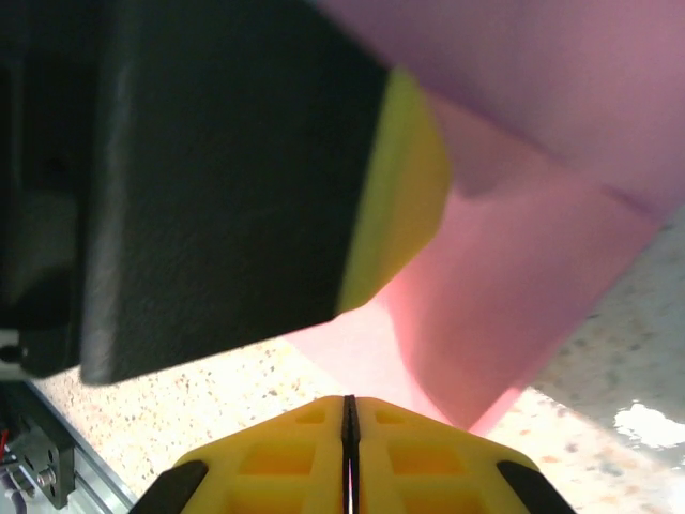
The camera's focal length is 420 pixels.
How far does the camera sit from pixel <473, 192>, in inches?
The depth is 3.9 in.

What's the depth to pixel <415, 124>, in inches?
2.4 in.

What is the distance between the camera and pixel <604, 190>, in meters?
Roughly 0.085 m.

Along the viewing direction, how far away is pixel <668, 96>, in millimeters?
The camera is 76 mm from pixel <668, 96>.

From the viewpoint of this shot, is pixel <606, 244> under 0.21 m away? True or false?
True.

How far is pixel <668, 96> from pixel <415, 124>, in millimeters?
That's roughly 53 mm.

